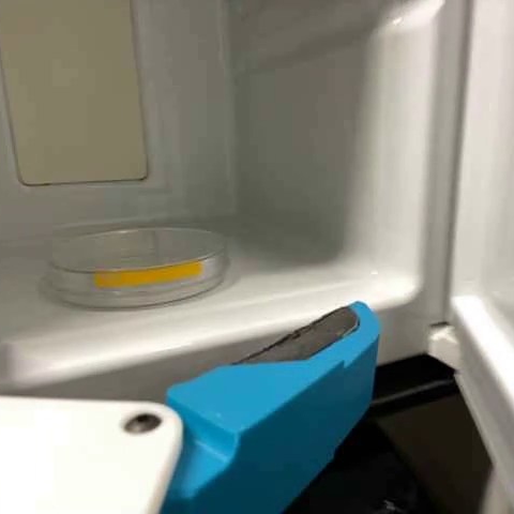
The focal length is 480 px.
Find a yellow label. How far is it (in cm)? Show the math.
Position in the image: (157, 275)
Endpoints: (94, 281), (200, 270)
Size in pixels = √((200 - 94)² + (281 - 270)²) = 107 px
Physical size ≈ 4.7 cm
Depth = focal length × physical size / size in pixels = 480 × 4.7 / 107 = 21.1 cm
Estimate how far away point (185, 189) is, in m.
0.425
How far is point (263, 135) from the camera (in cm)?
37.8
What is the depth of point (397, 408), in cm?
21.7
